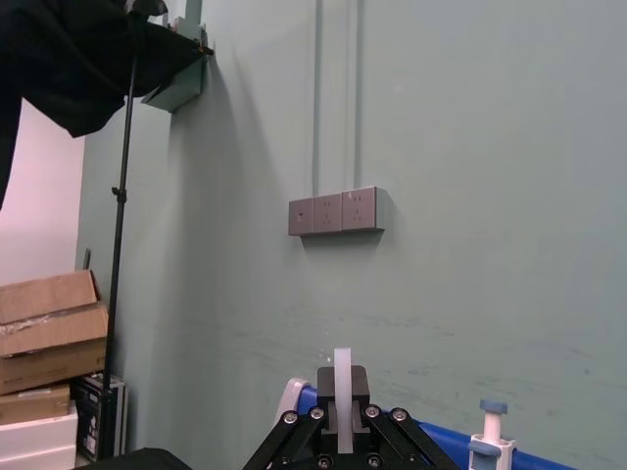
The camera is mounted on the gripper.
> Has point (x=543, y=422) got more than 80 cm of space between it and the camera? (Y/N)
N
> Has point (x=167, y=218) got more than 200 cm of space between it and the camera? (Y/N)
N
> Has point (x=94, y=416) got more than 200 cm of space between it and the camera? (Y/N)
N
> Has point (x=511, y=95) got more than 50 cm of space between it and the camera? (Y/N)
Y
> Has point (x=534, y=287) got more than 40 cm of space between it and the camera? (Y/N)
Y
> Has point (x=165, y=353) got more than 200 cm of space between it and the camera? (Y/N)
N
